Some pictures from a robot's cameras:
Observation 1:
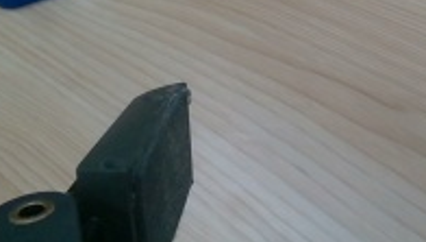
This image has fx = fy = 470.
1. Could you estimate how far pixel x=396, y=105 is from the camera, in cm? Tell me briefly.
Its depth is about 19.1 centimeters.
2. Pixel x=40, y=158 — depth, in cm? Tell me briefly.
The depth is 20.9 centimeters.
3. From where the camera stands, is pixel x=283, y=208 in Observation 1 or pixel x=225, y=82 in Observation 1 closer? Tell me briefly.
Pixel x=283, y=208 in Observation 1 is nearer the lens.
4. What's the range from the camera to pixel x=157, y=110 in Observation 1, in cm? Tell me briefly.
The depth is 8.8 centimeters.
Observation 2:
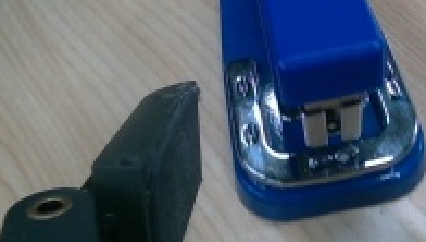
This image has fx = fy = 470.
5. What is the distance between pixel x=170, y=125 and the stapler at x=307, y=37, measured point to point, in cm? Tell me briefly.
I get 3.4 centimeters.
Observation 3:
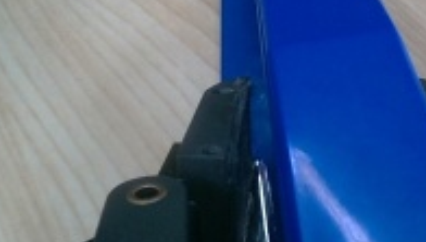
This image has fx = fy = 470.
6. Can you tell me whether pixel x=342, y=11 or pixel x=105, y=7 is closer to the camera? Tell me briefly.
Closer: pixel x=342, y=11
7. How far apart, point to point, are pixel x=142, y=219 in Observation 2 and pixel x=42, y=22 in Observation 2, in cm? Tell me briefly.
roughly 15.9 centimeters
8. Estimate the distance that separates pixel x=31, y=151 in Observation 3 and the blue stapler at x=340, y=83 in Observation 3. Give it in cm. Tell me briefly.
Roughly 10.5 centimeters.
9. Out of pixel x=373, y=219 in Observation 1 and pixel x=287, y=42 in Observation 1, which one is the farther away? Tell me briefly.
That's pixel x=287, y=42 in Observation 1.
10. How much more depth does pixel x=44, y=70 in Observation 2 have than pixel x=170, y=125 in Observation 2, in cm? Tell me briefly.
By about 10.9 centimeters.
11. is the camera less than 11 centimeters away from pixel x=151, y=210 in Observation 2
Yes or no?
Yes.
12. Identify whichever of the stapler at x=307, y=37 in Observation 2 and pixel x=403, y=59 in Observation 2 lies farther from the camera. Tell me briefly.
Probably pixel x=403, y=59 in Observation 2.
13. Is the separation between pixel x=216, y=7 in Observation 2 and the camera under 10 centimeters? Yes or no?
No.
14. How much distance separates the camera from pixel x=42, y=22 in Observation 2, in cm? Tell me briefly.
Looks like 20.8 centimeters.
